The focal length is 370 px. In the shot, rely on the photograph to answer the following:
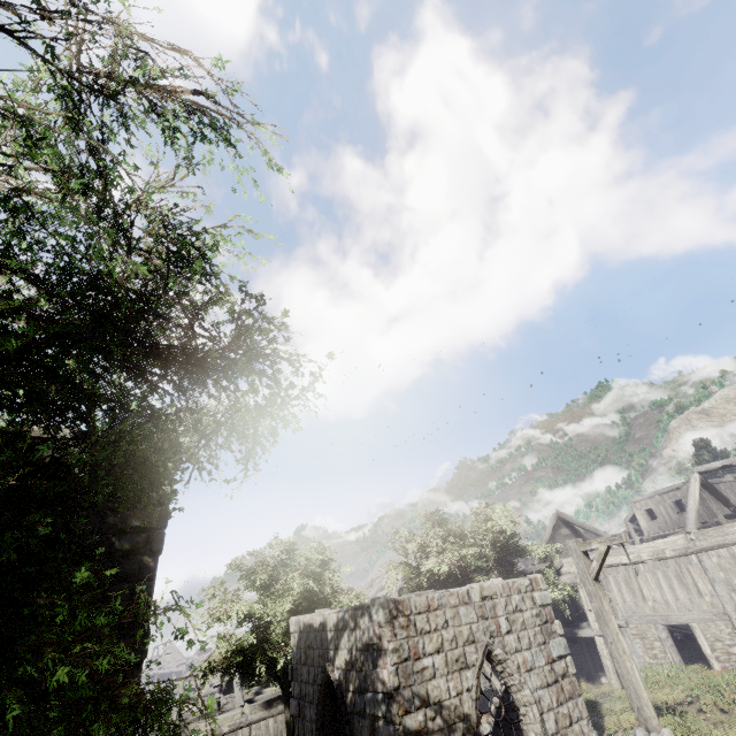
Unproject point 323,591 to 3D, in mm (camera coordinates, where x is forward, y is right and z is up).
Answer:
(15828, -1904, -9621)

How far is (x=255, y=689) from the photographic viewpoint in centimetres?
2588

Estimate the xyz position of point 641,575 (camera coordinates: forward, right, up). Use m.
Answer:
(18.12, 13.45, -10.22)

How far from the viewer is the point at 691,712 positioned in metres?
10.4

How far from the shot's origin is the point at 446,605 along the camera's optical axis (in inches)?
370

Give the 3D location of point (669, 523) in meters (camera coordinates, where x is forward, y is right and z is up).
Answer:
(29.70, 24.37, -12.58)

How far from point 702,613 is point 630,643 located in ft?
12.4

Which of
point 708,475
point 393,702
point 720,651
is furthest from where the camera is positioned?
point 708,475

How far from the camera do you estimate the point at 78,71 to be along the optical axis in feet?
8.32

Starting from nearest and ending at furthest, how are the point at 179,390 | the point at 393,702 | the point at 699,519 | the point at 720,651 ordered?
1. the point at 179,390
2. the point at 393,702
3. the point at 720,651
4. the point at 699,519

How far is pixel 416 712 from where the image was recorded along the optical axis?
7.77 meters

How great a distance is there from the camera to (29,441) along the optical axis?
3086 millimetres

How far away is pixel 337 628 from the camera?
394 inches

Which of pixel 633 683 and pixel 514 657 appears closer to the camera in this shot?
pixel 633 683

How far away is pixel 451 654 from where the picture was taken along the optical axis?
878 cm

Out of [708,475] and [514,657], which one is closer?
[514,657]

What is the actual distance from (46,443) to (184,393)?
1167 mm

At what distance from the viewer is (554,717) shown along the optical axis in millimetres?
9234

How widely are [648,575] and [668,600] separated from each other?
3.76 feet

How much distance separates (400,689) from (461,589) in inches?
114

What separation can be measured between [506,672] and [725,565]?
13.3 meters

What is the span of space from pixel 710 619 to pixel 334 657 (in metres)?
16.7

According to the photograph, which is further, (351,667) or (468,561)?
(468,561)
